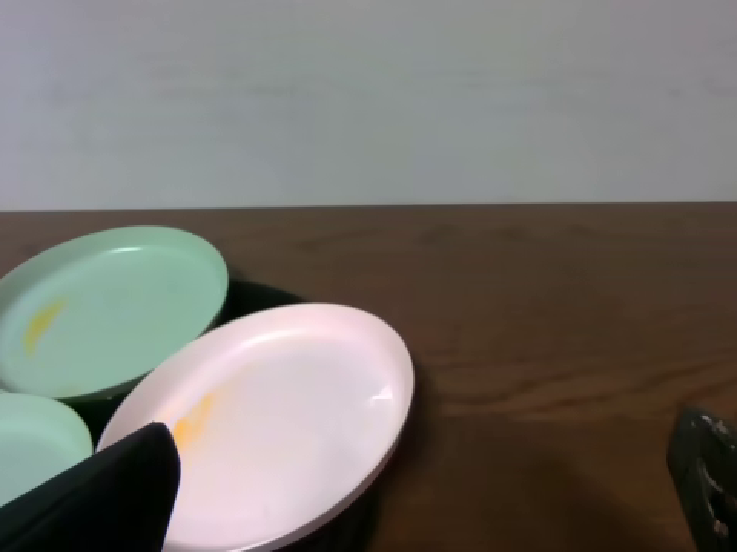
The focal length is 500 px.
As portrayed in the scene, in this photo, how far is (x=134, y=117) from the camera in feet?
1.933

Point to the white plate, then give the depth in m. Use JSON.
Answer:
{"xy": [275, 414], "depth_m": 0.311}

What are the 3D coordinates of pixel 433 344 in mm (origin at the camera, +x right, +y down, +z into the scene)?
(51, 52, 379)

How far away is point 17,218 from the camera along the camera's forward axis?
0.649 metres

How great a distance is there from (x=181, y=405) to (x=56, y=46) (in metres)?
0.456

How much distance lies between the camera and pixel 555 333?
1.242ft

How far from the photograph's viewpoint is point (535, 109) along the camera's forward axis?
0.536m

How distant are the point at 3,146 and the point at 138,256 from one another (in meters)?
0.318

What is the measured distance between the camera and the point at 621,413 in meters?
0.305

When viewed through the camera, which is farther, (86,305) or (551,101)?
(551,101)

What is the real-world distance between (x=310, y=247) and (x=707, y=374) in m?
0.371

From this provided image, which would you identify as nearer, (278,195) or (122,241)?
(122,241)

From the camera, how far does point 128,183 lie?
0.634 metres

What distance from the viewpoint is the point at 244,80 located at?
0.553 meters

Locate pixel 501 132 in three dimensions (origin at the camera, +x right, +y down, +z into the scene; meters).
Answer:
(0.151, -0.163, 0.553)

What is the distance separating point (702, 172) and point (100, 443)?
63.8 centimetres

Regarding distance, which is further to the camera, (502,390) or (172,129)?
(172,129)

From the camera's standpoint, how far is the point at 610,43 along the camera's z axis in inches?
19.41
